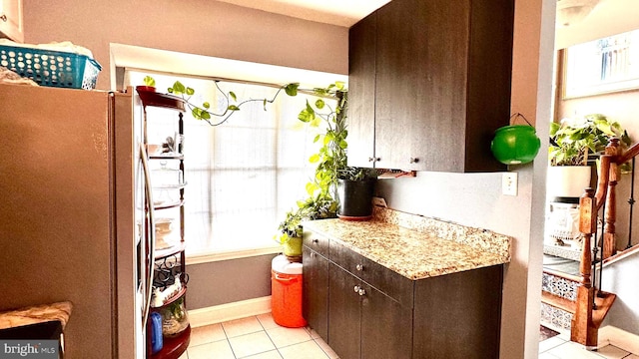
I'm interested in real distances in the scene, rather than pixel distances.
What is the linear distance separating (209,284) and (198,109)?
147 cm

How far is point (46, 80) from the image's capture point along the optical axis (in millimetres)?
1102

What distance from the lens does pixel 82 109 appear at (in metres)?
1.01

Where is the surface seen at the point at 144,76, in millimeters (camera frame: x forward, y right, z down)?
(2525, -1343, -792)

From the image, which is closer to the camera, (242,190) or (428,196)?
(428,196)

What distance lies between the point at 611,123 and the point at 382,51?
10.9ft

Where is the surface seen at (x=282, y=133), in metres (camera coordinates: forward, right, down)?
(3.07, -0.35, -0.43)

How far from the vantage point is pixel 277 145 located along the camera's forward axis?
3.06 metres

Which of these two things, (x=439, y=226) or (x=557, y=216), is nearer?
(x=439, y=226)

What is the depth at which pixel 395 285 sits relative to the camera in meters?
1.65

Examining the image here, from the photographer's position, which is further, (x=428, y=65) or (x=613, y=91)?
(x=613, y=91)

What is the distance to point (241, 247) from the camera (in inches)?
115

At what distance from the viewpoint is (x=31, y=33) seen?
1756mm

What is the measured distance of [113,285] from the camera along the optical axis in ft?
3.51

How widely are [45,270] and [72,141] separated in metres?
0.40

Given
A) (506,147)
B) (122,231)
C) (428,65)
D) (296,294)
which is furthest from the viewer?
(296,294)

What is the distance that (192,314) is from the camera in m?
2.74

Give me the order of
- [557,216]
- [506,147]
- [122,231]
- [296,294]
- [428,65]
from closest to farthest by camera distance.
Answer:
[122,231] → [506,147] → [428,65] → [296,294] → [557,216]

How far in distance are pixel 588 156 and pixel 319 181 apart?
3.27 metres

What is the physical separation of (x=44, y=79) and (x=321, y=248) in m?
1.79

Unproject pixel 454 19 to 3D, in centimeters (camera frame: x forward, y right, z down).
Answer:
(168, 69, -82)

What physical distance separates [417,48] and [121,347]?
1.99 metres

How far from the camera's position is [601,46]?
4.08 meters
